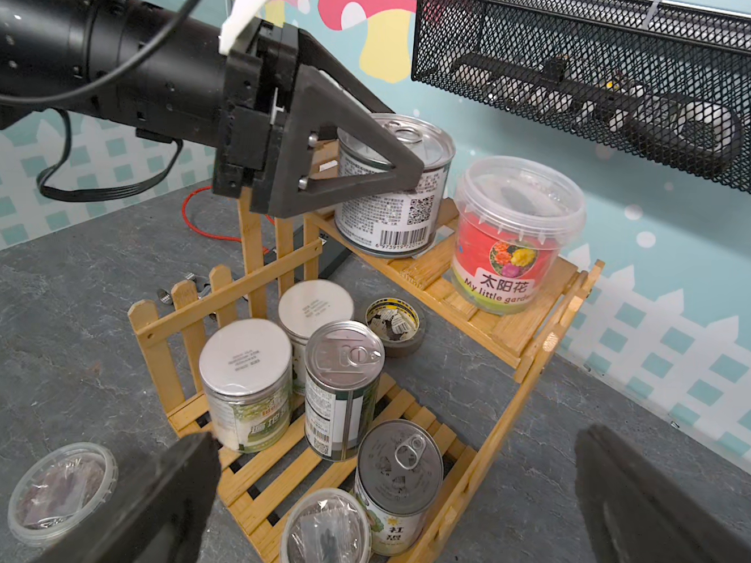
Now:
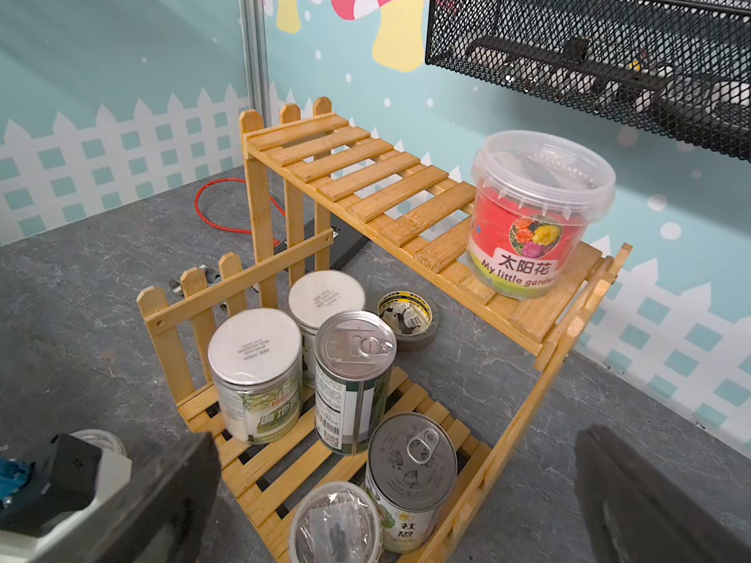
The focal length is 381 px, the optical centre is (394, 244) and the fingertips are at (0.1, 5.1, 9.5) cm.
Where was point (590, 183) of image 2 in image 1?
[563, 209]
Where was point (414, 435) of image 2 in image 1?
[402, 441]
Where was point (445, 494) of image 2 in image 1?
[431, 498]
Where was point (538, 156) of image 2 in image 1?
[517, 181]
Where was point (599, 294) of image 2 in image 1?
[573, 309]
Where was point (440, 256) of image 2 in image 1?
[426, 273]
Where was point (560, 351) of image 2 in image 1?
[537, 364]
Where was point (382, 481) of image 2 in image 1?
[371, 487]
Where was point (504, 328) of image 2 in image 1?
[485, 342]
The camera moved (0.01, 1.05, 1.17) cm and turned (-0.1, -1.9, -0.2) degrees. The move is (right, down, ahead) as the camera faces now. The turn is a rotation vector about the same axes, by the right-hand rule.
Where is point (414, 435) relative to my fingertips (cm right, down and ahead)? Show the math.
In image 1: (402, 441)
Lens distortion: small
With the camera's turn undone = (402, 441) rotated by (0.1, 1.9, 0.2) degrees = (414, 440)
Parallax in y = 440 - 435 = 5 px, too small to triangulate
Depth by eye ≈ 33.5 cm
Right of the camera ≈ 1.7 cm
Down from the camera ≈ 15.7 cm
Offset = (right, down, depth) - fingertips = (1.7, 15.7, 33.5) - (0.1, 5.1, 9.5) = (1.6, 10.6, 24.0) cm
Is that point where the fingertips would close? no
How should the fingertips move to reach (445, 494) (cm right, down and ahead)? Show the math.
In image 1: (431, 498)
Lens distortion: small
With the camera's turn undone = (431, 498) rotated by (0.1, 1.9, 0.2) degrees = (443, 498)
Parallax in y = 498 - 494 = 4 px, too small to triangulate
Depth by eye ≈ 30.2 cm
Right of the camera ≈ 4.0 cm
Down from the camera ≈ 18.6 cm
Offset = (right, down, depth) - fingertips = (4.0, 18.6, 30.2) - (0.1, 5.1, 9.5) = (3.9, 13.5, 20.7) cm
Is that point where the fingertips would close? no
